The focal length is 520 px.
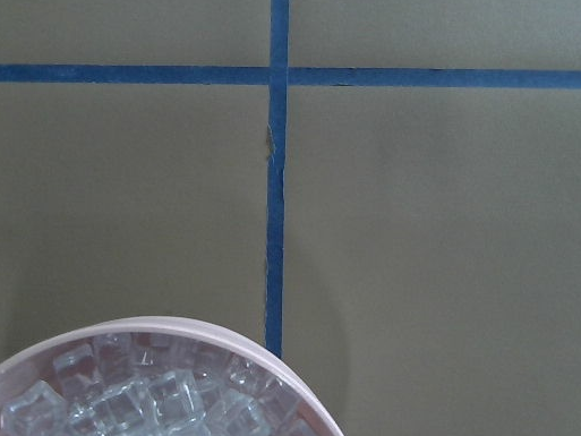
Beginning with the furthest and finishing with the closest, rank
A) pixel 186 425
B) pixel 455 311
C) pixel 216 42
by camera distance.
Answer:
pixel 455 311, pixel 216 42, pixel 186 425

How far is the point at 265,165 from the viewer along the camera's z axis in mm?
306

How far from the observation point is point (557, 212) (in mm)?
315

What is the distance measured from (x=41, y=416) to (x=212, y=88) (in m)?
0.196

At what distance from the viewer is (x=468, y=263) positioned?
0.316m

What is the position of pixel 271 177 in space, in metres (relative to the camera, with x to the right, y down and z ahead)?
(-0.011, -0.024, 0.307)

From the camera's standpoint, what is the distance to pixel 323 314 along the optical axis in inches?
12.44

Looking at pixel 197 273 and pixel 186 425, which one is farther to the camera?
pixel 197 273

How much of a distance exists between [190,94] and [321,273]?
130 mm

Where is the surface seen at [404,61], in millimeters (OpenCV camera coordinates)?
(65, -89, 302)

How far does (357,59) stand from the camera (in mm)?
301

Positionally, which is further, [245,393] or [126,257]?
[126,257]

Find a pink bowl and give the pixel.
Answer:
(177, 321)

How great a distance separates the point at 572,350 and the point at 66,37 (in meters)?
0.352

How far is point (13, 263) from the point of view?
1.006 ft

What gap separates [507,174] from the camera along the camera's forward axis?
311 mm

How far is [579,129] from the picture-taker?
31.0cm

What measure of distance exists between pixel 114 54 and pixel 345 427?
26.1cm
